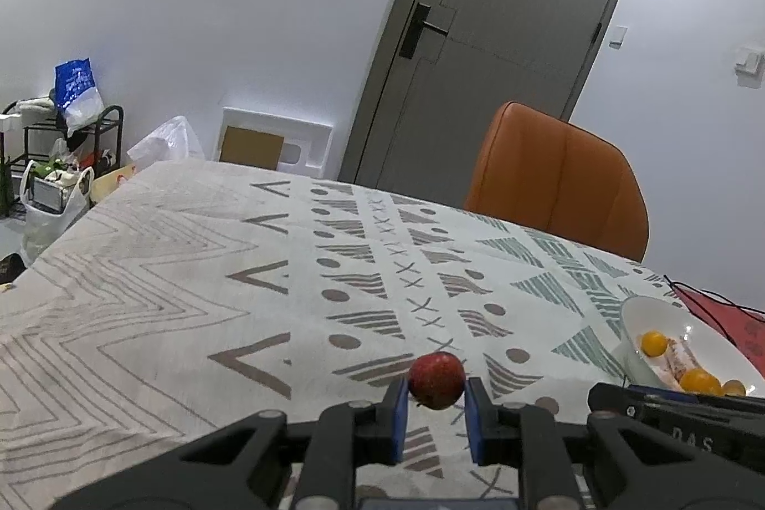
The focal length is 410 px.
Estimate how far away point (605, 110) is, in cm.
145.8
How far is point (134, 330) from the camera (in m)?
0.173
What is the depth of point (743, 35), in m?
0.809
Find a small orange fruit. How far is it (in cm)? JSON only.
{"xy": [653, 343], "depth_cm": 33.9}
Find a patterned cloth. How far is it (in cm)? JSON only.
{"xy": [210, 295], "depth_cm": 22.1}
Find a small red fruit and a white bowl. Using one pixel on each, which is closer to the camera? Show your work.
Small red fruit: at (435, 378), depth ~ 15.0 cm
White bowl: at (644, 315), depth ~ 35.8 cm
Compare the depths: 15.0 < 35.8
Closer to the camera: small red fruit
